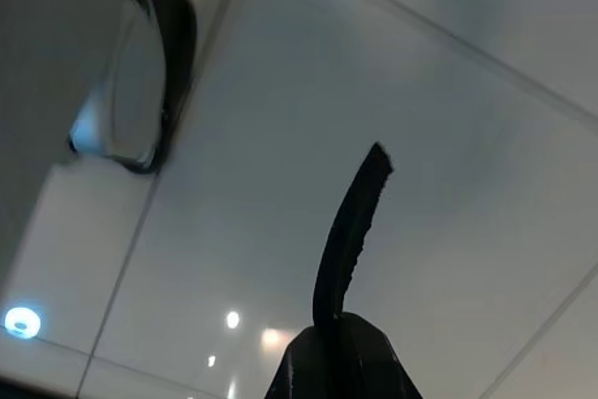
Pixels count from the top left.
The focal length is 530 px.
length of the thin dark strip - 4 centimeters
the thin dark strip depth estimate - 10 centimeters
